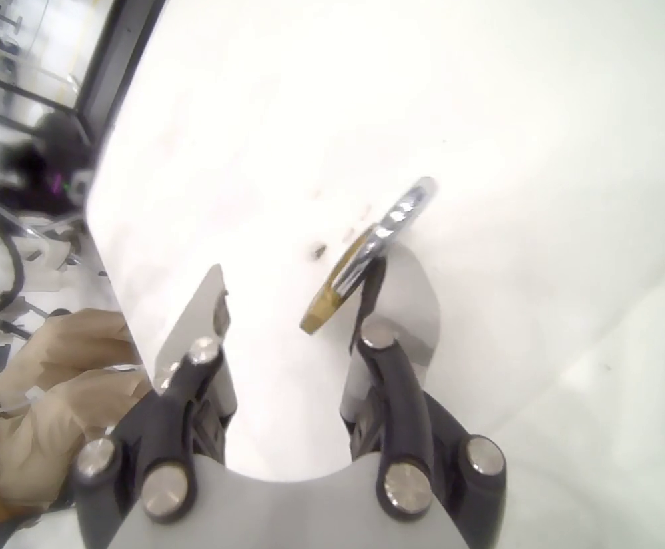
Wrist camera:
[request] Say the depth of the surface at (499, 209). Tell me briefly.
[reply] 13.5 centimetres, roughly.
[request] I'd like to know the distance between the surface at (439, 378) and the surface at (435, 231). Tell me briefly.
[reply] Best guess: 6.4 centimetres.
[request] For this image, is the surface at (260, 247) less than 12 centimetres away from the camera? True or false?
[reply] False
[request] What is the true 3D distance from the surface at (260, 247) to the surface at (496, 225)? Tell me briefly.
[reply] They're about 13.1 centimetres apart.
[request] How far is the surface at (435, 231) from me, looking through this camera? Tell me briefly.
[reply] Close to 14.7 centimetres.
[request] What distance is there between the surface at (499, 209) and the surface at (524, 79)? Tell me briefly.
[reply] Roughly 5.4 centimetres.
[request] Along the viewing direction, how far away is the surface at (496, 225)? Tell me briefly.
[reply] It's roughly 13.5 centimetres from the lens.
